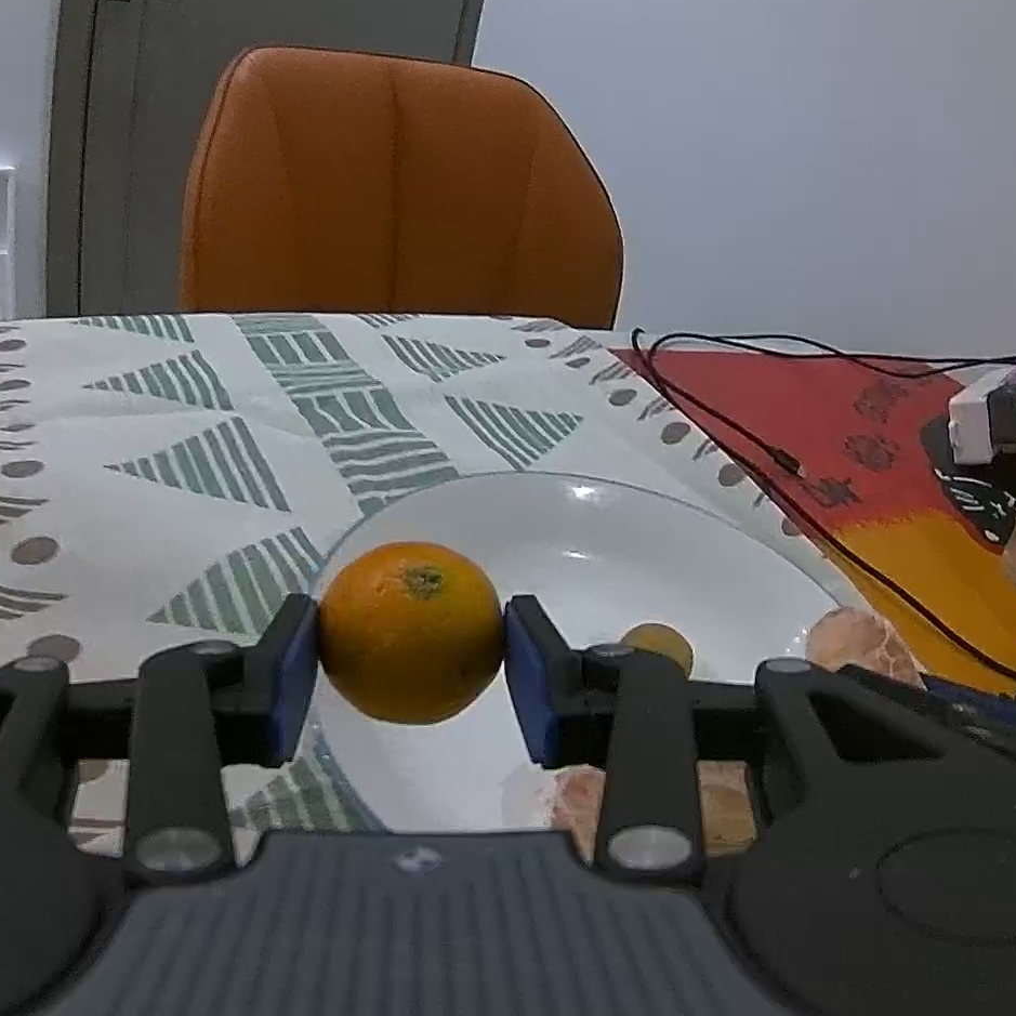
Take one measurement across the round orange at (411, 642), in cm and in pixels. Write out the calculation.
Actual size ≈ 3.3 cm
Endpoints: (411, 542), (411, 723)
Size in pixels = 723 − 542 = 181 px
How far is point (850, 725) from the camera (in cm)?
8.2
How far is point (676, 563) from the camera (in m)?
0.307
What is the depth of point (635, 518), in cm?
31.6
